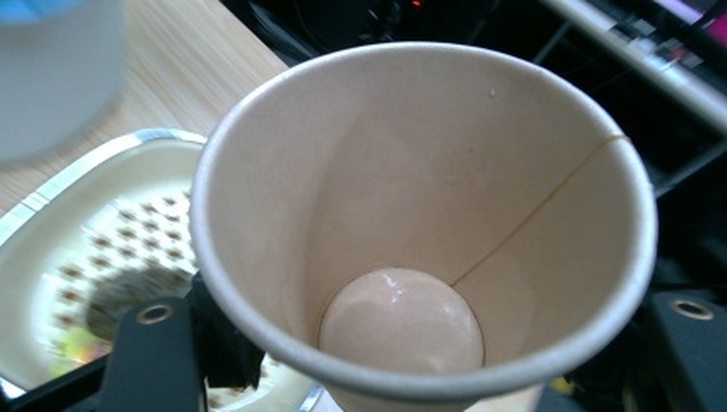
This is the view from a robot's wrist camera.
what is distance of the perforated container located at <93, 258> to the camera
I need it in centimetres. Tell me briefly.
Answer:
Roughly 17.1 centimeters.
what is distance of the surface at <76, 172> to the camera
I need it in centimetres. Tell me briefly.
Answer:
It's about 17.0 centimeters away.
I'd like to know the distance between the surface at <114, 131> and the perforated container located at <93, 258>. I need it in centimetres. Tell me briefly.
Answer:
That's roughly 21.6 centimeters.
Which is the more faraway one, the surface at <400, 40> or the surface at <184, 52>? Tell me briefly.
Answer:
That would be the surface at <400, 40>.
What is the depth value of the surface at <88, 24>, in centimetres? Tell me briefly.
Answer:
Somewhere near 26.7 centimeters.
Which is nearer in depth, the surface at <114, 131> or the surface at <170, 236>? Tell me briefly.
Answer:
Pretty sure it's the surface at <170, 236>.
Is the surface at <686, 196> less than 320 centimeters out from the lens?
Answer:
yes
